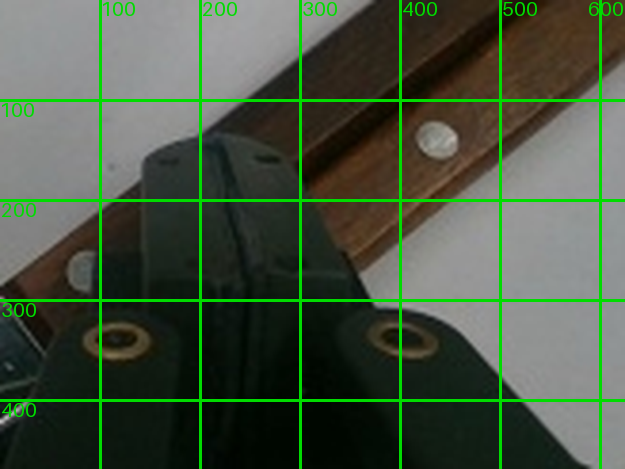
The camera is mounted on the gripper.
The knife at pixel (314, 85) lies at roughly 0.12 m from the camera.
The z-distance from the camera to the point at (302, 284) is 0.08 m.
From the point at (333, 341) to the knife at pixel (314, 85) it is 0.06 m.
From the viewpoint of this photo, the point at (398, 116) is 0.12 m away.
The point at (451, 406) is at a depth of 0.07 m.
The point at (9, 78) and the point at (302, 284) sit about 0.07 m from each other.
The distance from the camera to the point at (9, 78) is 0.12 m.
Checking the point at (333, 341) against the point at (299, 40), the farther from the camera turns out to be the point at (299, 40).
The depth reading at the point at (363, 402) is 0.07 m.
